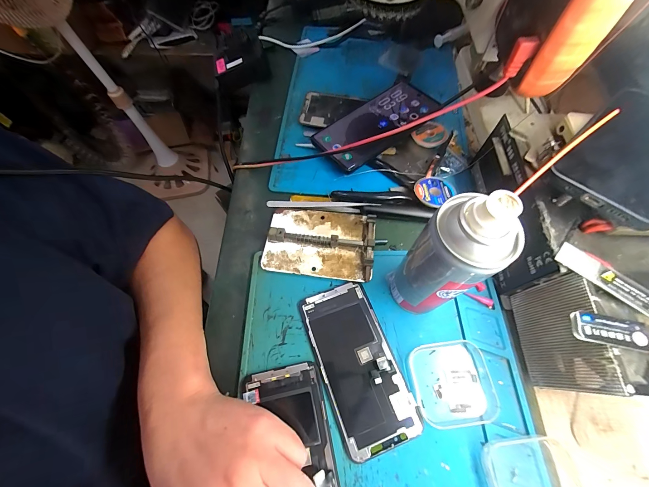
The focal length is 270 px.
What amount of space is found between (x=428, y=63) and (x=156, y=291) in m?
0.487

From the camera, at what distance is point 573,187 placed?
19.0cm

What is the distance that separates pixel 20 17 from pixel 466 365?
1.084 meters

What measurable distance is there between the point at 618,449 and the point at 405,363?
180mm

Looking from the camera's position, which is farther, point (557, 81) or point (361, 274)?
point (361, 274)

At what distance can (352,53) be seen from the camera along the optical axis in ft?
1.443

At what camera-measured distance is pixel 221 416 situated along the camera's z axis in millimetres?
197

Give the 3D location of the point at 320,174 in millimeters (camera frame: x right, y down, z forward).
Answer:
(-5, -86, 340)

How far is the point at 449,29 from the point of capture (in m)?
0.441

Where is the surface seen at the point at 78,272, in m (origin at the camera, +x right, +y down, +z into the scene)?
(-0.176, 0.021, 0.196)

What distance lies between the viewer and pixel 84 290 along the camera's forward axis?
0.656ft

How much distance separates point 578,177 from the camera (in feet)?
0.624

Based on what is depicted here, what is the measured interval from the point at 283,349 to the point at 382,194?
19.7 centimetres

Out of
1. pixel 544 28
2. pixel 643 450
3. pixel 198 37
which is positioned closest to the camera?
pixel 544 28

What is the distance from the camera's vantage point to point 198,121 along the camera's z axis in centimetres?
123.8

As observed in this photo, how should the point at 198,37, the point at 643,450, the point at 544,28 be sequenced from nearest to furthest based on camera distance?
the point at 544,28 < the point at 643,450 < the point at 198,37

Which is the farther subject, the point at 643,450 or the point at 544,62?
the point at 643,450

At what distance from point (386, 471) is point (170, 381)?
0.184 meters

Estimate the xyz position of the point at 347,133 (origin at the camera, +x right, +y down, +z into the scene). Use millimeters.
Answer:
(30, -144, 356)

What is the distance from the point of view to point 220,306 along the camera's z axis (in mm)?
273

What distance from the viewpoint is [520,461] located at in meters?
0.216

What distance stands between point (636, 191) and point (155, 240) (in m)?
0.401

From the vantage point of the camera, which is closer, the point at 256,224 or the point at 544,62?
the point at 544,62
